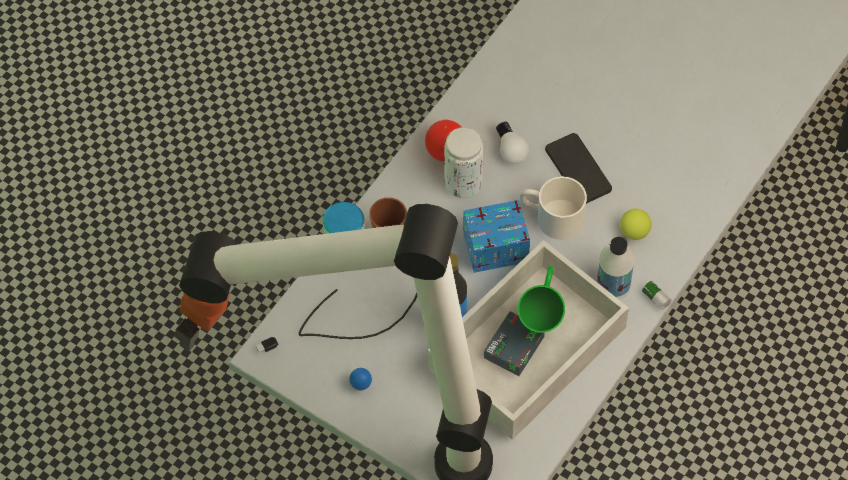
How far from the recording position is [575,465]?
195.32 inches

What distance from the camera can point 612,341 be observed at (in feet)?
13.583

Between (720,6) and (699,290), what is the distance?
2.870ft

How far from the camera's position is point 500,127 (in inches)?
170.26

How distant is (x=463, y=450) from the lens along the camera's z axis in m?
3.871

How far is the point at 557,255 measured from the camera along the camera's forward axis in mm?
4142

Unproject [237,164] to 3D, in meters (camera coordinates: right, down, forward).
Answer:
(-0.426, -0.172, 5.342)

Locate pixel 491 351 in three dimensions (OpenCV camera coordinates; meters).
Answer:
(0.118, 0.195, 4.092)

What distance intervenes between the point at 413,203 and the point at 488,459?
0.546 meters

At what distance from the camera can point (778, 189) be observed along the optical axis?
5.296 meters

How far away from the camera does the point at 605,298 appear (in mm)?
4110

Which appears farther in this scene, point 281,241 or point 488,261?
point 488,261

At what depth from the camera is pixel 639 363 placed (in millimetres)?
5080

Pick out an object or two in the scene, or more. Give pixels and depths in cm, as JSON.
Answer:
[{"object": "battery", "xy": [656, 295], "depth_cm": 415.7}, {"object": "mug", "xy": [541, 306], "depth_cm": 410.8}]

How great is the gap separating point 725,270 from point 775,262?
0.114 meters

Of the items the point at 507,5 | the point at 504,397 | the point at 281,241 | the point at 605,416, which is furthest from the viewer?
the point at 507,5

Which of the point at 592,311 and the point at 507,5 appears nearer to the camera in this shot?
the point at 592,311

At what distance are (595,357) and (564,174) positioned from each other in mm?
377
